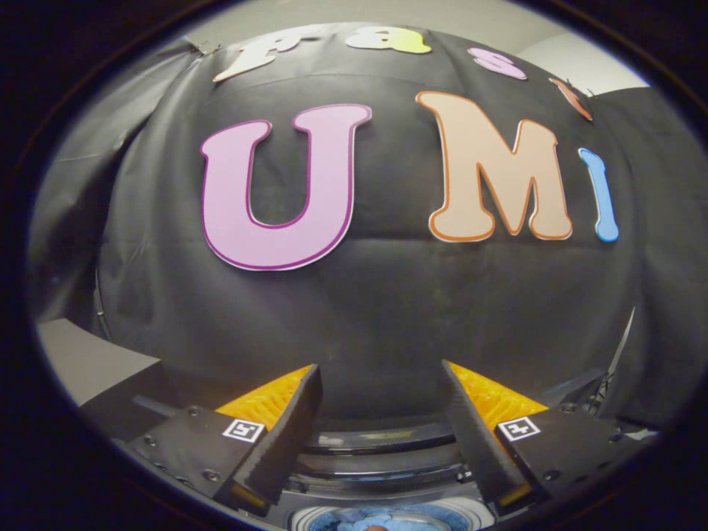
distance camera the booth wall at (381,309)
0.349 meters
Compute the depth of pixel (514,162) in camera coordinates.
0.306 meters
Compute the depth of pixel (370,198) in camera coordinates.
0.328 meters
